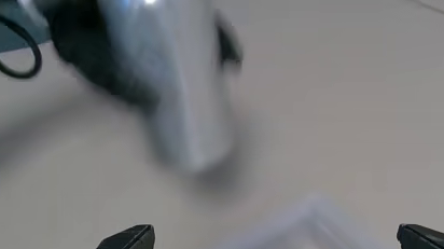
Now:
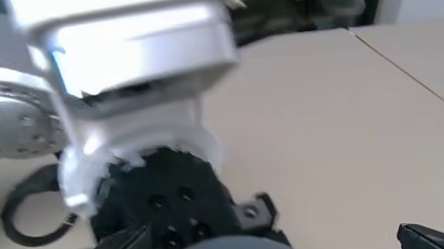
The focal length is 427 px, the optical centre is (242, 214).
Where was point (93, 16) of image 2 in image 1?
out of view
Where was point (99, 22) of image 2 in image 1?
out of view
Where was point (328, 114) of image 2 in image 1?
[288, 32]
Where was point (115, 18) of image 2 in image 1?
out of view
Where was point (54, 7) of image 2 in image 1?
out of view
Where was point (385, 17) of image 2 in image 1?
out of view
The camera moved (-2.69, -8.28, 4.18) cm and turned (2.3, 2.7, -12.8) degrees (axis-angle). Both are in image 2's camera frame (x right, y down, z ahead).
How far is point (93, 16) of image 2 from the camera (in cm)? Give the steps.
In image 1: out of view, so can't triangulate
Depth ~ 11.4 cm
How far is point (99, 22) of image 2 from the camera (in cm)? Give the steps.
In image 1: out of view, so can't triangulate
Depth ~ 11.6 cm
